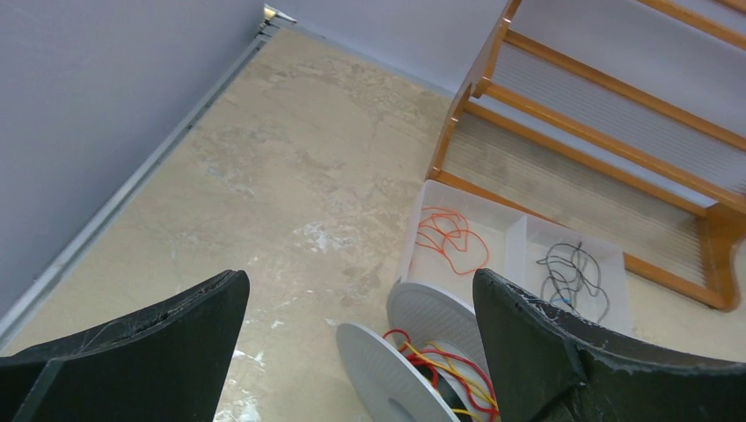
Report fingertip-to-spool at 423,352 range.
19.2 centimetres.

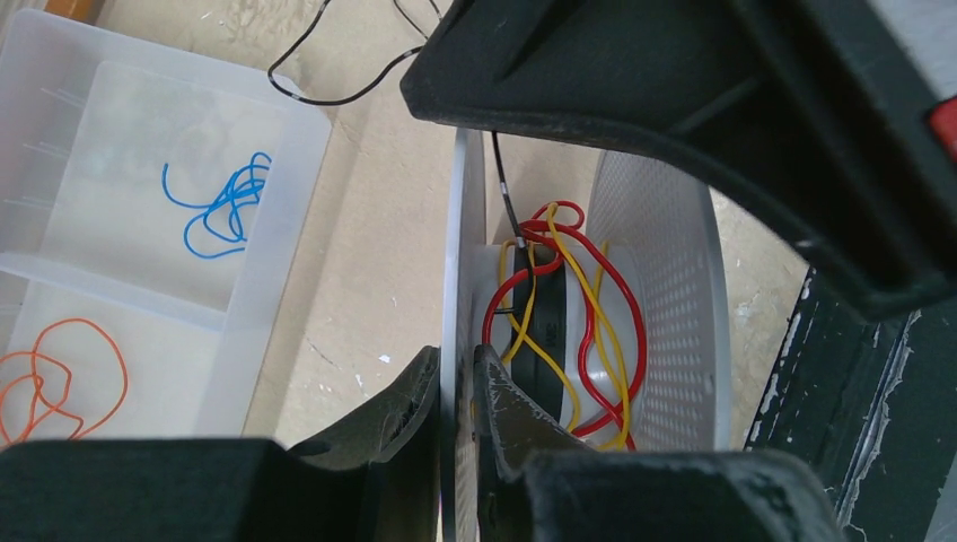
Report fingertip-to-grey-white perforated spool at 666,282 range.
6.6 centimetres.

